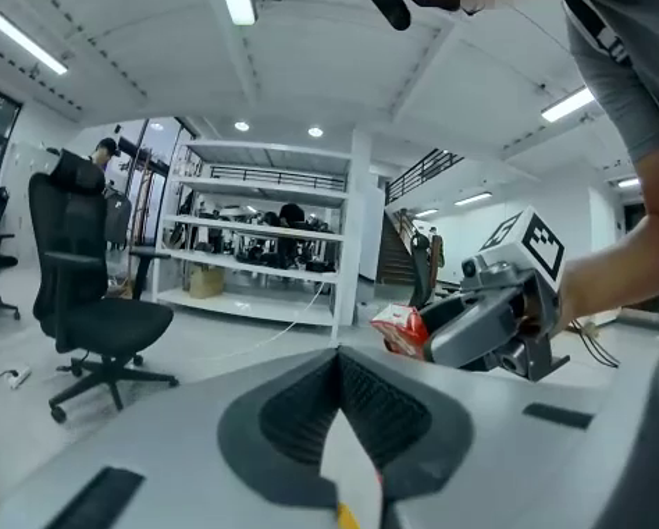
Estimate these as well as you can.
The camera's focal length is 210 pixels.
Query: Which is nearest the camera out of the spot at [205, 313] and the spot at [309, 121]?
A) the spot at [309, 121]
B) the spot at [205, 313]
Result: B
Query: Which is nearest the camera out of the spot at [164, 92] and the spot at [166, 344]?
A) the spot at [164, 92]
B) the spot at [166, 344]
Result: B
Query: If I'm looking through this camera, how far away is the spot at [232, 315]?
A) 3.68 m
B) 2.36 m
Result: B
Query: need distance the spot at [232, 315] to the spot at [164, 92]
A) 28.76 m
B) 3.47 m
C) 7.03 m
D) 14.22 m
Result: B
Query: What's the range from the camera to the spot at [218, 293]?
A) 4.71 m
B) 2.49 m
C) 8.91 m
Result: B
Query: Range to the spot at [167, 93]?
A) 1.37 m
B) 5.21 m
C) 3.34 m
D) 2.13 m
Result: D
